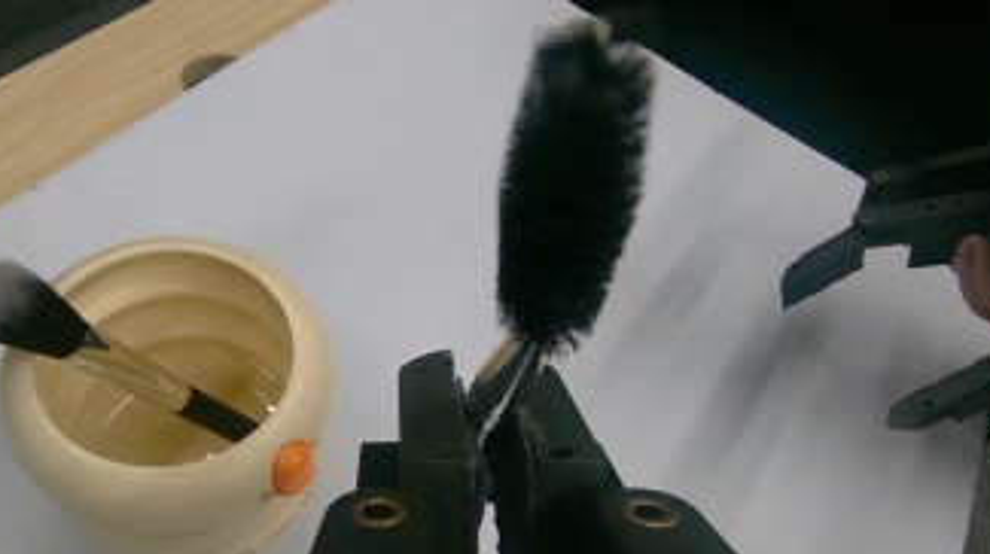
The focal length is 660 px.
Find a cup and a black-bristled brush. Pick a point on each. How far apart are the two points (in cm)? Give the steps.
Cup: at (178, 497), depth ≈ 18.9 cm
Black-bristled brush: at (4, 308), depth ≈ 17.6 cm
Difference across the image ≈ 6.8 cm
Depth difference = 18.9 - 17.6 = 1.3 cm
Straight-line distance = √(difference across the image² + depth difference²) = √(6.8² + 1.3²) = 6.9 cm
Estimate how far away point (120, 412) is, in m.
0.27
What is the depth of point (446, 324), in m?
0.35
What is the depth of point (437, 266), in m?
0.36
